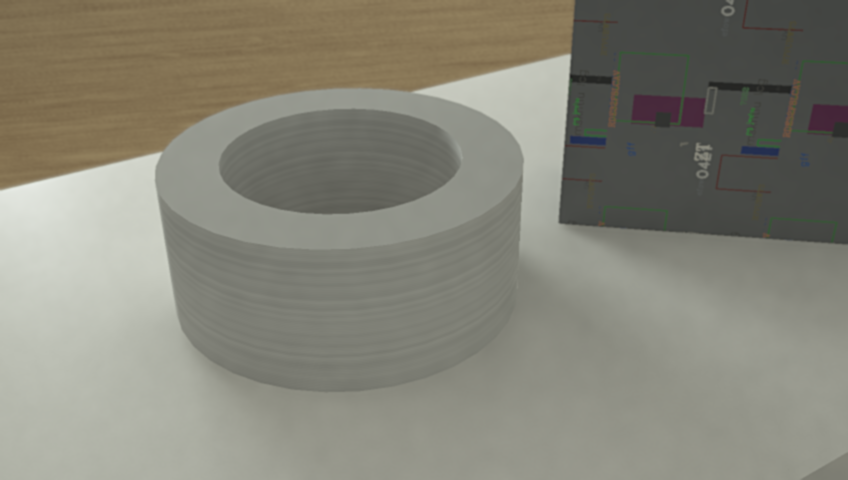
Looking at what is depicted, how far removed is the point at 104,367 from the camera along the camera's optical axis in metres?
0.29

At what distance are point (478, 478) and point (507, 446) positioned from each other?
15mm

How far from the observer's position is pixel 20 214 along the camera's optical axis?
37.2cm

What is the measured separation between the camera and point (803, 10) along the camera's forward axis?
31.0cm

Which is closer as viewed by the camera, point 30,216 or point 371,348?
point 371,348

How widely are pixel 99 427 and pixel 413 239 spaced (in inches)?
3.98

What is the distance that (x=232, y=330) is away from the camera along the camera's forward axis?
27.8 cm

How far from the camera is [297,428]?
26.6cm

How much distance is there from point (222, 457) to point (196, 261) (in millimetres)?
56

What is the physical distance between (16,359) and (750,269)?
0.792ft

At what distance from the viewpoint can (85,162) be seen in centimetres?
282.5

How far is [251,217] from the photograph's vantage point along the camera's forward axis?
27.0 cm

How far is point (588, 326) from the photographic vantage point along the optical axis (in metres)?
0.31

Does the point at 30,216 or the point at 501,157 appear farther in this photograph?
the point at 30,216

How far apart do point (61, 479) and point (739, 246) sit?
0.24 meters

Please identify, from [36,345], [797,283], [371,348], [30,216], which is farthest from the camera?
[30,216]

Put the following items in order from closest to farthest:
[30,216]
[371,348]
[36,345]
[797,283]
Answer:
[371,348], [36,345], [797,283], [30,216]

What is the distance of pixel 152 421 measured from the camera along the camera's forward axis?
269mm

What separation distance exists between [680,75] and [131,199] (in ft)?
0.70

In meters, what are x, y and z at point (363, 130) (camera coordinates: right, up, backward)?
(-0.021, 0.038, -0.341)

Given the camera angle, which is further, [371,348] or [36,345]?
[36,345]

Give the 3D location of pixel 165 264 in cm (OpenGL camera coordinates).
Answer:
(-9.1, -0.9, -34.0)

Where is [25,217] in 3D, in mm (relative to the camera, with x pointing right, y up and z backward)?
(-152, 9, -370)
